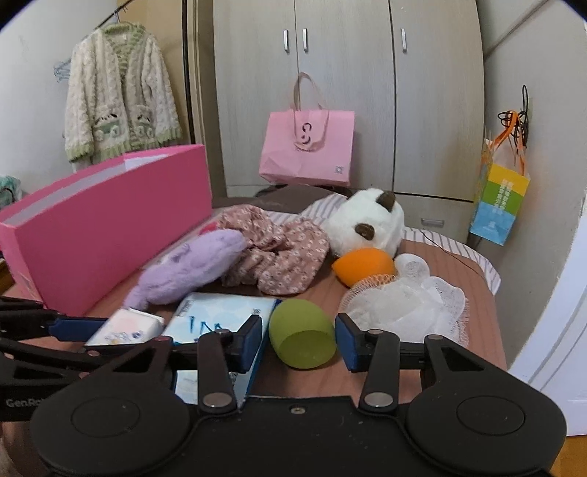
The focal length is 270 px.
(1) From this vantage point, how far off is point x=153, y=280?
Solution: 19.9 centimeters
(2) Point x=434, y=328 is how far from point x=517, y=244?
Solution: 61.6 centimeters
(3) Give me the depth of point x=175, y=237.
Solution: 33.3 centimeters
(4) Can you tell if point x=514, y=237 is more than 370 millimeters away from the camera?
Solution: yes
